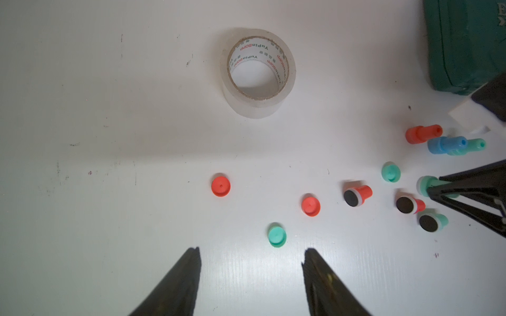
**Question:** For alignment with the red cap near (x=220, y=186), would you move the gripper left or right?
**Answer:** left

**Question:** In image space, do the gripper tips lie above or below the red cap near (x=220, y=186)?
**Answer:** below

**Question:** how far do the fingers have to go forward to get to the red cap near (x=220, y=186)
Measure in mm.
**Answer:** 142 mm

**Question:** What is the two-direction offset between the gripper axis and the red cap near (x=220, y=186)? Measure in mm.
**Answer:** left 45 mm, down 57 mm

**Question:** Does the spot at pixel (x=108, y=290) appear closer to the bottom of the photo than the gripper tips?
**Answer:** yes

